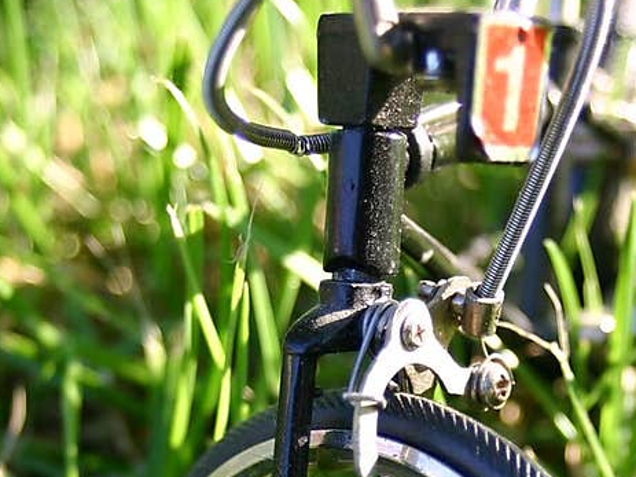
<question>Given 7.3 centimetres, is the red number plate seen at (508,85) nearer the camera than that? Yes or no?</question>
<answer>No.</answer>
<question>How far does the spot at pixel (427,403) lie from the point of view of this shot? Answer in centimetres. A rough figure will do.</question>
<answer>18 centimetres.</answer>
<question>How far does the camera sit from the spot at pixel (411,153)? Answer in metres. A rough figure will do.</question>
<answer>0.19 metres.</answer>
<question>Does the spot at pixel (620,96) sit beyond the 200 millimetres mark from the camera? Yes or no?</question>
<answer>Yes.</answer>
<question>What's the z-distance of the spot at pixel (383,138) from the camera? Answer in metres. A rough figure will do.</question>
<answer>0.18 metres.</answer>
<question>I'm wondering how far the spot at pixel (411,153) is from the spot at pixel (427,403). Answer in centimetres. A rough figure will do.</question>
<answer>2 centimetres.</answer>
